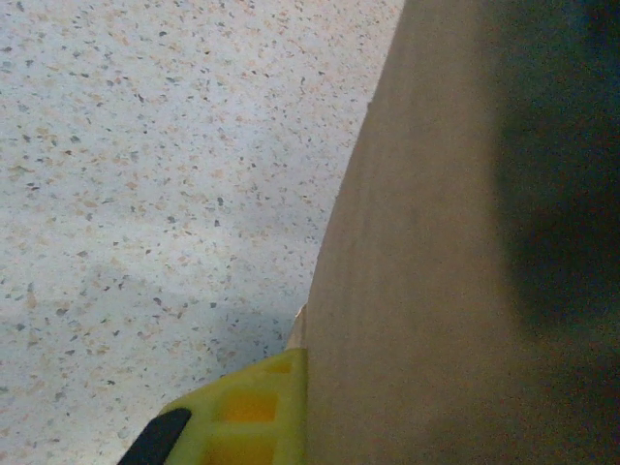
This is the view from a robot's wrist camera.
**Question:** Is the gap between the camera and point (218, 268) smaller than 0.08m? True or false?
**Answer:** False

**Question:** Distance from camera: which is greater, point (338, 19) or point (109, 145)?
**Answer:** Point (338, 19)

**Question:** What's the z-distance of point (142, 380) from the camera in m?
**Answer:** About 0.16m

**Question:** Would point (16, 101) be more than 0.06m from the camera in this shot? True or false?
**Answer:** True

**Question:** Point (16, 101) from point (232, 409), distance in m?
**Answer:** About 0.16m

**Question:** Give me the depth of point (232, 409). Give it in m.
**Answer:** About 0.07m

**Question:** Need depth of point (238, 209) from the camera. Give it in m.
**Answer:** About 0.20m

